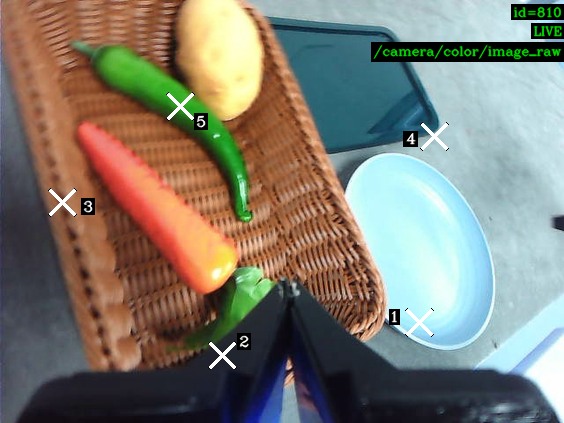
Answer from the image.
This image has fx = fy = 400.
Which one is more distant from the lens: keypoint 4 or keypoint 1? Keypoint 4.
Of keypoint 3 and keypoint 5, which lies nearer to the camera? Keypoint 3.
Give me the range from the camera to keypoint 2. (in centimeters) ~8.4 cm.
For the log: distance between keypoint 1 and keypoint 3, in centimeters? ~31.2 cm.
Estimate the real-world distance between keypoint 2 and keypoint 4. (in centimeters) ~48.2 cm.
